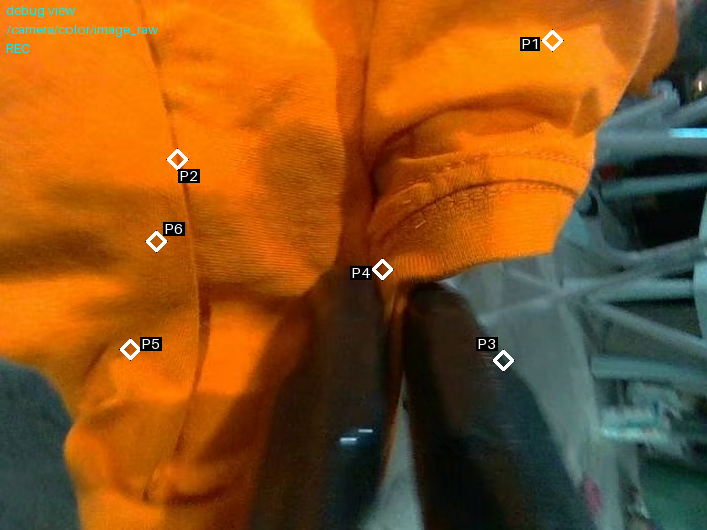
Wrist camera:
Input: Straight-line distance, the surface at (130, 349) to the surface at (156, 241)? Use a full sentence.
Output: Measured point to point, the surface at (130, 349) and the surface at (156, 241) are 2.4 cm apart.
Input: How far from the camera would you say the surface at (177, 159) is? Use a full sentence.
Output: Measured from the camera, the surface at (177, 159) is 8.3 cm away.
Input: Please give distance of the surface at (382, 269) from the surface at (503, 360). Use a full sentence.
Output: A straight line from the surface at (382, 269) to the surface at (503, 360) would be 2.9 cm long.
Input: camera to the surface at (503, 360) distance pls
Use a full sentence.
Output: The range from the camera to the surface at (503, 360) is 6.8 cm.
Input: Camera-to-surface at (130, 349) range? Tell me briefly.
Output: The surface at (130, 349) sits 8.9 cm from the camera.
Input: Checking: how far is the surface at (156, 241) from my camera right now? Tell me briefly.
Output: The depth of the surface at (156, 241) is 8.3 cm.
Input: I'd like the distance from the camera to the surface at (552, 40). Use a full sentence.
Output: From where the picture was taken, the surface at (552, 40) is about 8.7 cm away.
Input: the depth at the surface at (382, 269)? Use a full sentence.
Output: The picture puts the surface at (382, 269) at a depth of 8.7 cm.
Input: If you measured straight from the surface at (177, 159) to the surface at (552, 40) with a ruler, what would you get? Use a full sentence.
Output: The surface at (177, 159) and the surface at (552, 40) sit about 7.6 cm from each other.
